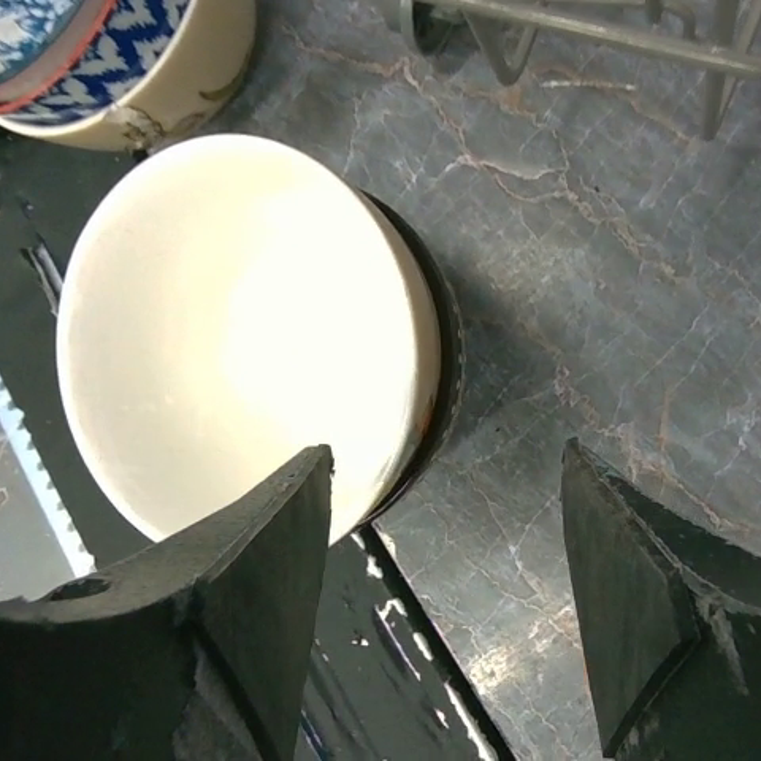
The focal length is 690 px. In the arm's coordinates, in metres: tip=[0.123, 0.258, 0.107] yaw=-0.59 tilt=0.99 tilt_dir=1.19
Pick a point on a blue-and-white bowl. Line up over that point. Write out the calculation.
Blue-and-white bowl: pixel (103, 62)
Where the gripper would land: (531, 447)
Error right in the image ≈ -0.116 m
Error up in the image ≈ 0.118 m
Image right, in the arm's axes = (cos(yaw), sin(yaw)) = (cos(-0.59), sin(-0.59)) = (0.831, -0.556)
Image up, in the arm's axes = (-sin(yaw), cos(yaw)) = (0.556, 0.831)
Move = error right × image right + error up × image up = -0.116 × (0.831, -0.556) + 0.118 × (0.556, 0.831) = (-0.031, 0.163) m
Goal = tip + move = (0.123, 0.258) + (-0.031, 0.163) = (0.092, 0.421) m
Distance to move = √((-0.031)² + 0.163²) = 0.166 m
Lined up to begin with (within 0.02 m)? 0.166 ≥ 0.02, so no
